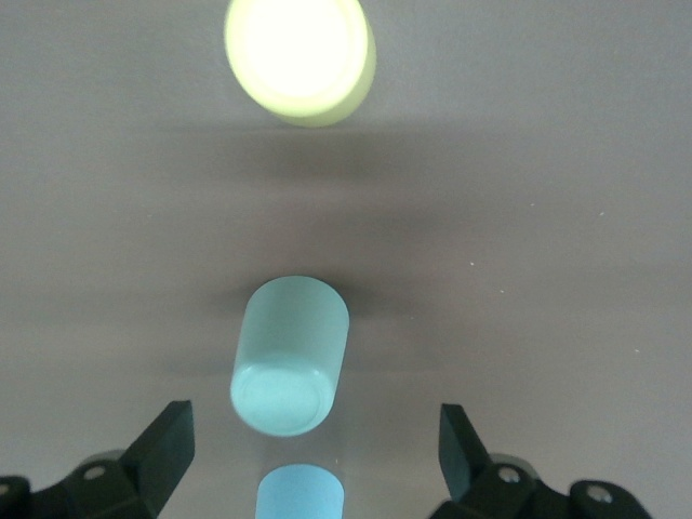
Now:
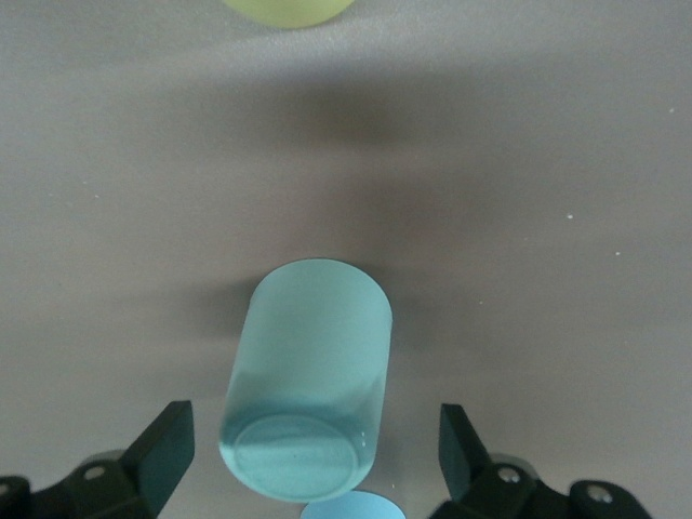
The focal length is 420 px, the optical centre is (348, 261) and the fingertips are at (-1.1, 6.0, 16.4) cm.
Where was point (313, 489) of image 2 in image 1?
[290, 423]
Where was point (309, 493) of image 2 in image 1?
[287, 427]
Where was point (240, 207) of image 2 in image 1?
[246, 234]
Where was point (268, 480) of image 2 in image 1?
[259, 417]
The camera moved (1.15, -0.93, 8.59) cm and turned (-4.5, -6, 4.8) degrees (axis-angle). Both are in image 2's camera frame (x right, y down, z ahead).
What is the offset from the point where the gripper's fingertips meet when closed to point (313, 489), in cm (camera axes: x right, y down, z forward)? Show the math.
Match in image 1: (290, 423)
Lens distortion: small
Corrected for the turn = (290, 423) rotated by (4.5, 6, -4.8) degrees = (347, 387)
Shift in y = 387 - 489 = -102 px
Pixels from centre = 387 - 261 = 126 px
Depth = (focal length * move down - pixels from centre * move ahead) / shift = (420 * (-0.93) - 126 * 8.59) / (-102) = (-390.6 - 1082.34) / (-102) = -1472.94 / (-102) = 14.4 cm
Right of the camera = (x - centre x) * depth / focal length = (313 - 348) * 14.4 / 420 = -1.2 cm
Down from the camera = (y - centre y) * depth / focal length = (489 - 261) * 14.4 / 420 = 7.8 cm
From the fingertips = (right, down, depth) - fingertips = (-1.2, 7.8, 14.4) - (-1.1, 6.0, 16.4) = (-0.1, 1.8, -2.0) cm
Would the fingertips close on that exact spot? maybe
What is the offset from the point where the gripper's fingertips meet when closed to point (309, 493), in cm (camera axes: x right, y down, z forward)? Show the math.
Match in image 1: (287, 427)
Lens distortion: small
Corrected for the turn = (287, 427) rotated by (4.5, 6, -4.8) degrees = (345, 391)
Shift in y = 391 - 493 = -102 px
Pixels from centre = 391 - 261 = 130 px
Depth = (focal length * move down - pixels from centre * move ahead) / shift = (420 * (-0.93) - 130 * 8.59) / (-102) = (-390.6 - 1116.7) / (-102) = -1507.3 / (-102) = 14.8 cm
Right of the camera = (x - centre x) * depth / focal length = (309 - 348) * 14.8 / 420 = -1.4 cm
Down from the camera = (y - centre y) * depth / focal length = (493 - 261) * 14.8 / 420 = 8.2 cm
From the fingertips = (right, down, depth) - fingertips = (-1.4, 8.2, 14.8) - (-1.1, 6.0, 16.4) = (-0.3, 2.2, -1.6) cm
Would the fingertips close on that exact spot? no
